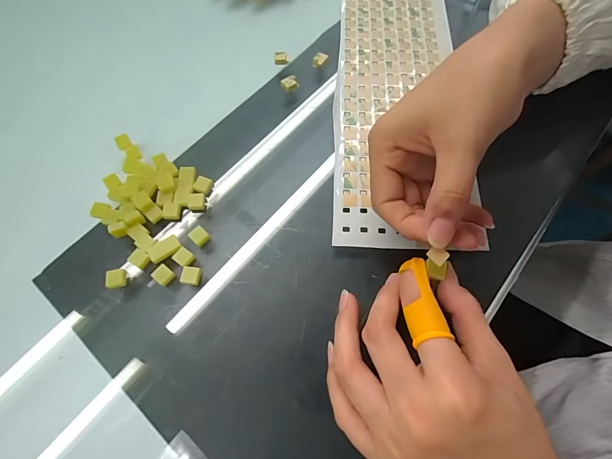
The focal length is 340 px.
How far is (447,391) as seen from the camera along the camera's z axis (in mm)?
141

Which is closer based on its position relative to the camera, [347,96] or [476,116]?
[476,116]

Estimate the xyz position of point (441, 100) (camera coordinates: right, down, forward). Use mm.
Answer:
(69, -66, 172)

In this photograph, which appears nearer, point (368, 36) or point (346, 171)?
point (346, 171)

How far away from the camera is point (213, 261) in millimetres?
985

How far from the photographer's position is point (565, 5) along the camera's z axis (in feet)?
0.623

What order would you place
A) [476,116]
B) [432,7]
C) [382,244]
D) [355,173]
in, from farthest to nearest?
[432,7], [355,173], [382,244], [476,116]

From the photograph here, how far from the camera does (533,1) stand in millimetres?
192

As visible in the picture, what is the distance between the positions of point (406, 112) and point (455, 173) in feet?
0.143

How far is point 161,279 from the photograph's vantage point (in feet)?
0.697

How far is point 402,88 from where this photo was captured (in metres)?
0.279

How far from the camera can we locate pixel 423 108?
6.95 inches

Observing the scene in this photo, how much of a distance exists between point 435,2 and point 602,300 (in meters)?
0.335

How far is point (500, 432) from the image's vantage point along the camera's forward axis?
0.460ft

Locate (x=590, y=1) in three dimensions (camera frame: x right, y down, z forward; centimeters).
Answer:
(16.1, -12.9, 19.1)

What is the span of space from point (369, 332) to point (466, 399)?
0.050 meters

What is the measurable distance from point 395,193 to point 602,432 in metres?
0.289

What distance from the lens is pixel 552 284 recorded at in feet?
1.239

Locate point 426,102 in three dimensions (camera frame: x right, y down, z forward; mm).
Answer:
(63, -66, 177)

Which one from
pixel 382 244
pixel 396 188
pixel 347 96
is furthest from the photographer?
pixel 347 96

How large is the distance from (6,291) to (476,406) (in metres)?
1.275

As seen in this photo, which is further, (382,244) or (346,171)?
(346,171)

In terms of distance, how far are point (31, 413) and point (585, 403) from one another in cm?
114.4
